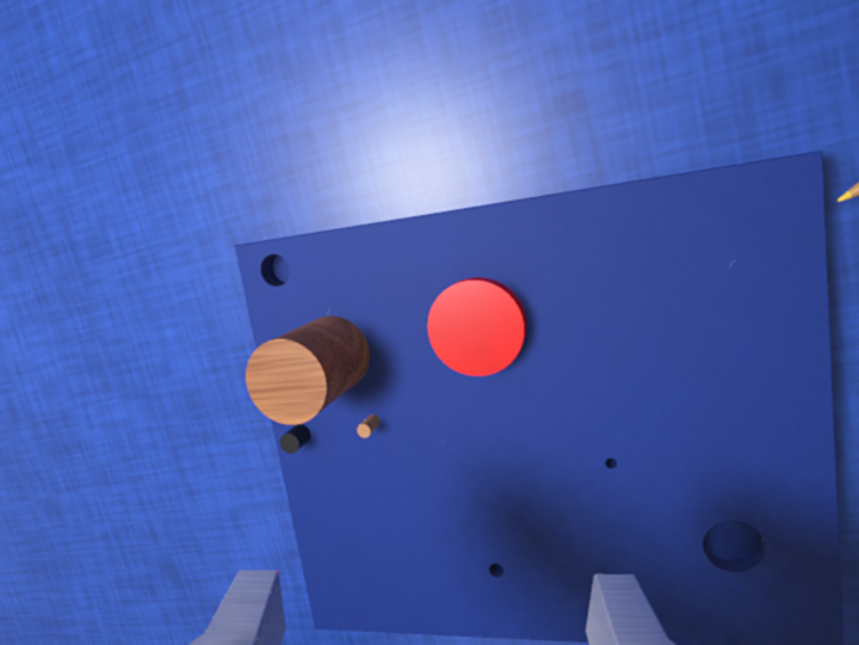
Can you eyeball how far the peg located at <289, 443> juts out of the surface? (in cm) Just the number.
1.1
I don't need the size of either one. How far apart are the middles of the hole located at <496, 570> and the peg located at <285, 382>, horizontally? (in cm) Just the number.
10.8
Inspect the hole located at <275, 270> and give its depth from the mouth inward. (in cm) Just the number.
1.0
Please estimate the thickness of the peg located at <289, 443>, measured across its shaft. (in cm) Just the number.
0.9
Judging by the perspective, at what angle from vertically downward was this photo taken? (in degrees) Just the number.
19
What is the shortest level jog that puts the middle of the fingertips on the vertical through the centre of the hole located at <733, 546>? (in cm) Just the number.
9.0
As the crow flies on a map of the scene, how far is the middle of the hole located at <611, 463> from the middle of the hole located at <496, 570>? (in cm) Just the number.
6.5
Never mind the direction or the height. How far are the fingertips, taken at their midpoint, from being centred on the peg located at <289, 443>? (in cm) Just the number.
8.3
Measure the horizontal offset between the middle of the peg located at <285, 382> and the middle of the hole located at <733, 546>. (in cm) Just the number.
16.2
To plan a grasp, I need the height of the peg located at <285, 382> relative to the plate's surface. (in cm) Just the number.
4.0
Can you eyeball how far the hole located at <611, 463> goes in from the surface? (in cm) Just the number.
0.7
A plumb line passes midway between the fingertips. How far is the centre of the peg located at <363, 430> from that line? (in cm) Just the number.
5.1
